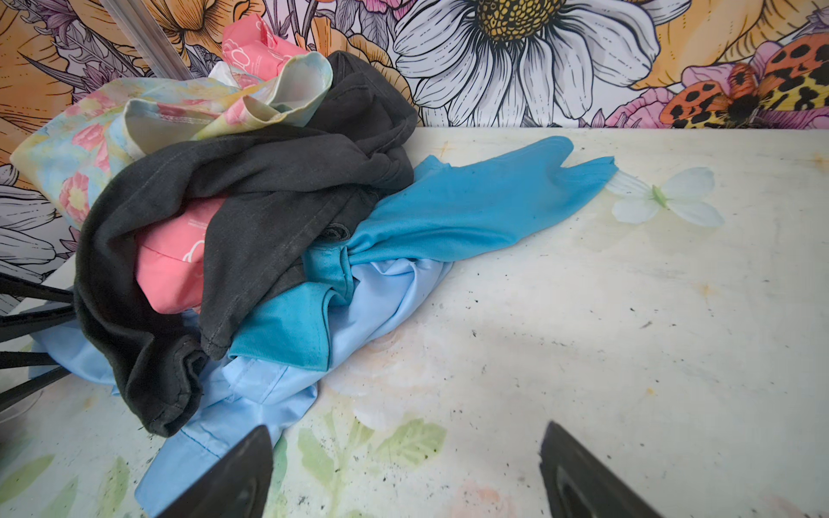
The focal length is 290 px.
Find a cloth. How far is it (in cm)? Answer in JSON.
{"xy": [171, 243], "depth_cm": 22.3}
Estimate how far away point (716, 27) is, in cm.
29.4
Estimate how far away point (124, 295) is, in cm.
21.0
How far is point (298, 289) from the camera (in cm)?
23.7
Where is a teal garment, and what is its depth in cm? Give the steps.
Location: (467, 211)
Endpoints: (231, 355), (570, 141)
Apparent span = sqrt((570 - 231)^2 + (355 - 141)^2) = 401 px
Physical span: about 34.9 cm
Depth = focal length * physical span / apparent span = 290 * 34.9 / 401 = 25.2 cm
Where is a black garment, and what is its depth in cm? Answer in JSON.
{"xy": [303, 182], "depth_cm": 24.5}
